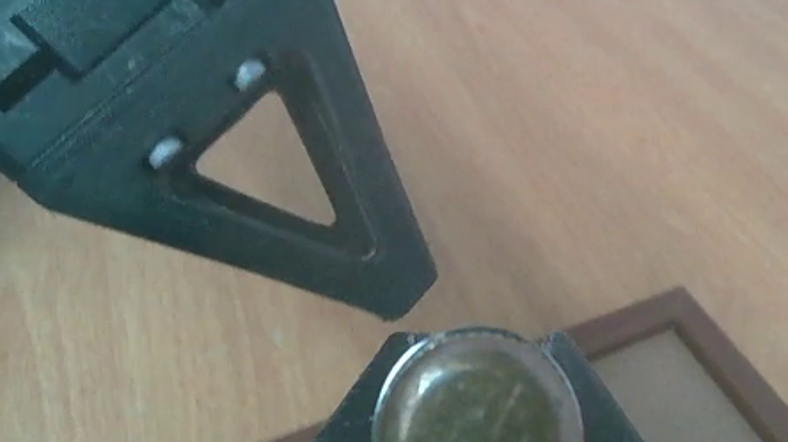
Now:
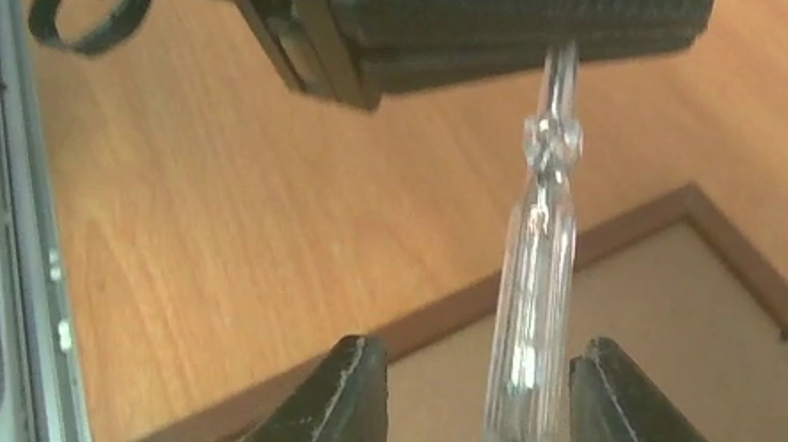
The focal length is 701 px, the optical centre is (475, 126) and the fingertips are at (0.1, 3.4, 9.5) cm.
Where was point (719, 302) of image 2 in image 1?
[710, 425]
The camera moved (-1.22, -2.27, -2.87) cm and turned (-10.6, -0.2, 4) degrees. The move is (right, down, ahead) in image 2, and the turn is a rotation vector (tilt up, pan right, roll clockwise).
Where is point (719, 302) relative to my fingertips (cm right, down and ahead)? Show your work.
In image 1: (710, 425)
Lens distortion: small
Corrected for the turn = (710, 425) rotated by (10.6, 0.2, -4) degrees = (714, 266)
Shift in y = 266 - 302 = -36 px
Pixels from centre = 266 - 126 = 140 px
Depth = (focal length · move down - pixels from centre · move ahead) / shift = (701 · (-2.27) - 140 · (-2.87)) / (-36) = (-1591.27 - (-401.8)) / (-36) = -1189.47 / (-36) = 33.0 cm
Right of the camera = (x - centre x) · depth / focal length = (719 - 475) · 33.0 / 701 = 11.5 cm
Down from the camera = (y - centre y) · depth / focal length = (302 - 126) · 33.0 / 701 = 8.3 cm
Offset = (right, down, depth) - fingertips = (11.5, 8.3, 33.0) - (0.1, 3.4, 9.5) = (11.4, 4.9, 23.5) cm
Would closing now pinch that exact spot? no
